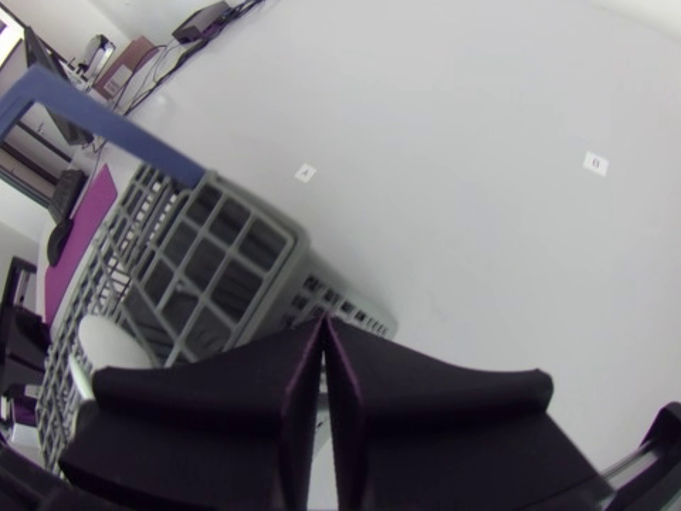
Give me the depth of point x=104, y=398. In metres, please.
0.038 metres
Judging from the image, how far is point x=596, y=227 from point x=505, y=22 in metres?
0.252 metres
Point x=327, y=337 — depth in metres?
0.089 metres
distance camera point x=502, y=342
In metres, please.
0.159 metres
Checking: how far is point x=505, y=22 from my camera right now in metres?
0.246 metres
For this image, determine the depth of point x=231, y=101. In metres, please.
0.401 metres
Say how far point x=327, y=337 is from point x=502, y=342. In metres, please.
0.120 metres
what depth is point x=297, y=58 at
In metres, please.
0.373 metres
